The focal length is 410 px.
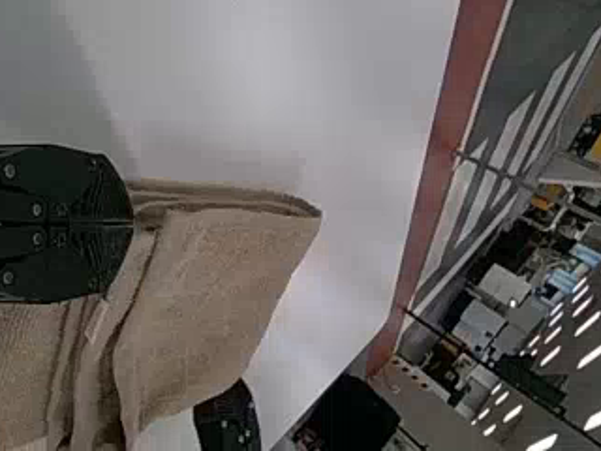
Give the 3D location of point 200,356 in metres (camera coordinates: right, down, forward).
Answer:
(-0.078, 0.100, 0.308)

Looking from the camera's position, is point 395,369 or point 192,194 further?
point 395,369

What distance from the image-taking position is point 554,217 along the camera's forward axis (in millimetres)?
7725

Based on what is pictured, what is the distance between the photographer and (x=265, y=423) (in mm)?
675

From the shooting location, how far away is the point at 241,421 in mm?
343

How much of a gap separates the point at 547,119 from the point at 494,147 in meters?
1.758

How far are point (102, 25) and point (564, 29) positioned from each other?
15.148 feet

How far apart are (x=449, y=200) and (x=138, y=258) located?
4118mm

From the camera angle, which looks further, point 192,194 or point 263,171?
point 263,171

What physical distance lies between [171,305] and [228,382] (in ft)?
0.382

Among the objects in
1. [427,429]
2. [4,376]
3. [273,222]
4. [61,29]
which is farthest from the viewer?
[427,429]

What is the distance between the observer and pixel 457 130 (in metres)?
3.137

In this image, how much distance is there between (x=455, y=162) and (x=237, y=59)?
358.7 centimetres

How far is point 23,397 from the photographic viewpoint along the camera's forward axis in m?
0.213

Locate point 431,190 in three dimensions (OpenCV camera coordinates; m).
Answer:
(1.070, -0.289, 3.458)

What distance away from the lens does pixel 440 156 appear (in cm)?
319.1

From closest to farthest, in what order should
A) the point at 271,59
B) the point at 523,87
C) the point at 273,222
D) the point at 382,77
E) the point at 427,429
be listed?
the point at 271,59
the point at 273,222
the point at 382,77
the point at 523,87
the point at 427,429

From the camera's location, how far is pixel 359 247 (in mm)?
550

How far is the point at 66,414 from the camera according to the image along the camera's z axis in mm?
235

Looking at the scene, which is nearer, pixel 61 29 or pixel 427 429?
pixel 61 29

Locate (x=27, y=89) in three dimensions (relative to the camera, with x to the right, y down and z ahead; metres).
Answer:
(-0.112, -0.056, 0.157)

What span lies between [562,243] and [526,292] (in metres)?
1.862

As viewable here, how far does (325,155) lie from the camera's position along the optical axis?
14.18 inches
